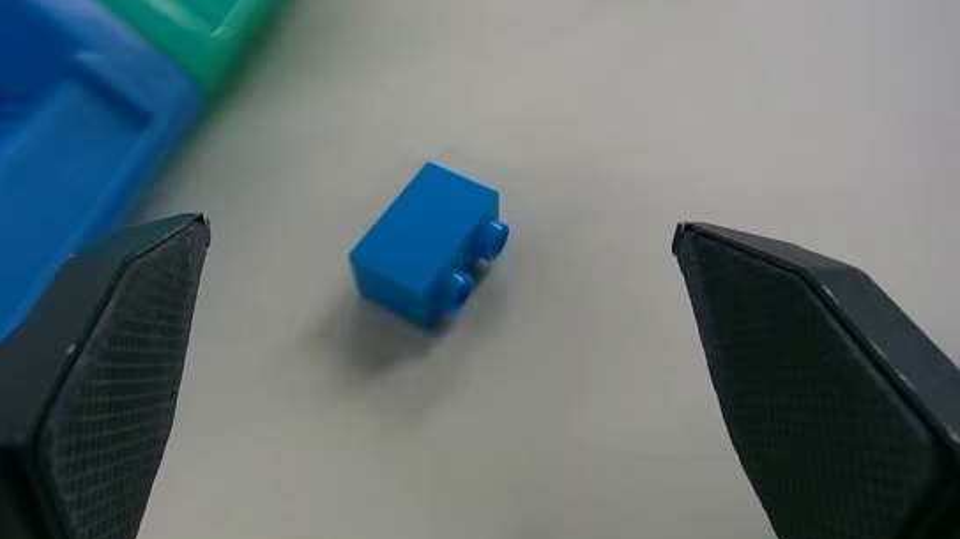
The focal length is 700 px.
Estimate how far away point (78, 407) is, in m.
0.06
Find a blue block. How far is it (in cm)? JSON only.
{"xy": [430, 242], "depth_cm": 14.8}
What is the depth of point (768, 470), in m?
0.08
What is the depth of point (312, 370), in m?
0.15
